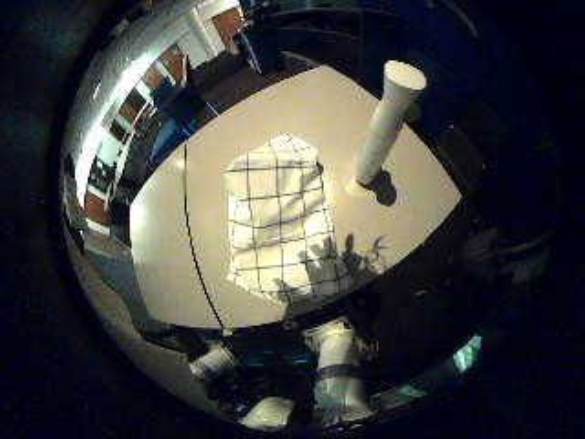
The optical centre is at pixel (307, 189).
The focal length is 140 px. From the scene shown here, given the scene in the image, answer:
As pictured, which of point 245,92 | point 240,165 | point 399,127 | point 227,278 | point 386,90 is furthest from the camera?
point 245,92

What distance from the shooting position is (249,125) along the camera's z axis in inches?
19.24

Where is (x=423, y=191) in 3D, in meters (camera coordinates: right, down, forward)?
(0.308, 0.020, 0.305)

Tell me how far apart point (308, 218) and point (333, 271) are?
129 mm

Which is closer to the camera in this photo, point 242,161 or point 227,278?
point 242,161

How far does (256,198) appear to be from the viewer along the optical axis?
244mm

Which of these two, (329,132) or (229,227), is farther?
(329,132)

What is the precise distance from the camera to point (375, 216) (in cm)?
30.6

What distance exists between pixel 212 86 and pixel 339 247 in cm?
451.1

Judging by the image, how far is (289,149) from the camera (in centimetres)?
33.2

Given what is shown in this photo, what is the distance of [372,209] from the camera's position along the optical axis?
314mm

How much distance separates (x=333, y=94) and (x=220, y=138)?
50.0 centimetres

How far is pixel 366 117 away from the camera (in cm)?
41.8

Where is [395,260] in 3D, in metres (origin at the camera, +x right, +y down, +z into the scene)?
(0.200, 0.178, 0.259)

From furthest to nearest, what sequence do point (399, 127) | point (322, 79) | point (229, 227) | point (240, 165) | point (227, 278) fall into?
point (322, 79) > point (227, 278) > point (229, 227) > point (240, 165) > point (399, 127)

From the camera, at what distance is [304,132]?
430mm

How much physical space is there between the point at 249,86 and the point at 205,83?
2.642 m

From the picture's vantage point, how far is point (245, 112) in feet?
1.733

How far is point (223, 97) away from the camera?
219.6cm

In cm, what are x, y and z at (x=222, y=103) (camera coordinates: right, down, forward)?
(-168.6, -155.0, 210.8)

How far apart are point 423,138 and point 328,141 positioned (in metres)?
1.381

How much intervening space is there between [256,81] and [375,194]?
9.844ft

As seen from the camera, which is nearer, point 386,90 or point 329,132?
point 386,90
